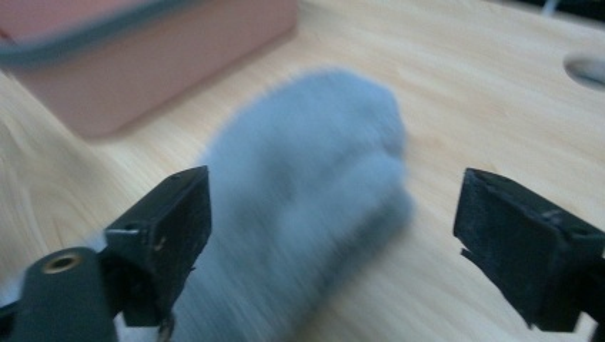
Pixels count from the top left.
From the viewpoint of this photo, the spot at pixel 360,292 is 17.3 cm away.
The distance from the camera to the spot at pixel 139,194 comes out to 22.0 cm.
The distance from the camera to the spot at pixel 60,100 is 21.1 cm.
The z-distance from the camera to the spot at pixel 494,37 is 32.5 cm.
